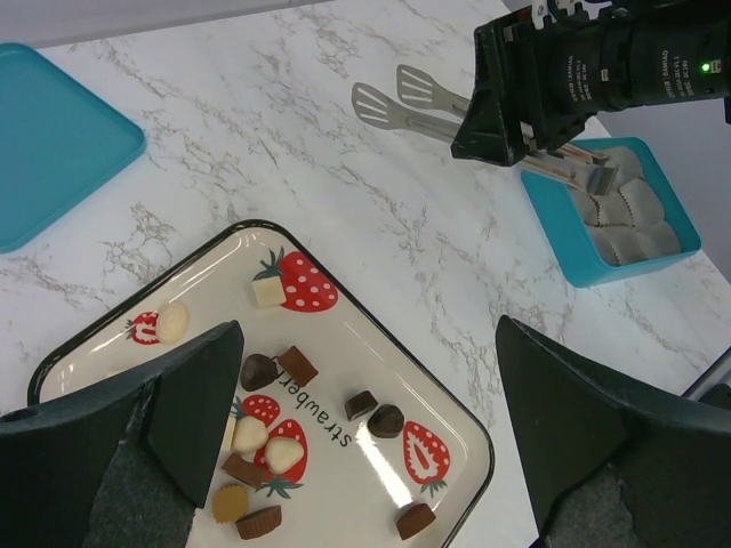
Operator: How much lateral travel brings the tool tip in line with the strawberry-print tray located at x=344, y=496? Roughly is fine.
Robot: 0.02 m to the left
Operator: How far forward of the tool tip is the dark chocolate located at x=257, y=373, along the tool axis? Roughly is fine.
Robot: around 0.10 m
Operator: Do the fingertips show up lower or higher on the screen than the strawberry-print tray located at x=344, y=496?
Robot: higher
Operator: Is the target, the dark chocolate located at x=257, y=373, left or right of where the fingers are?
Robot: left
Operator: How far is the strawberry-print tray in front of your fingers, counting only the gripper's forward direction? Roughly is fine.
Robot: around 0.02 m
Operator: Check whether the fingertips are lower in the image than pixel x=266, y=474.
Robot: no
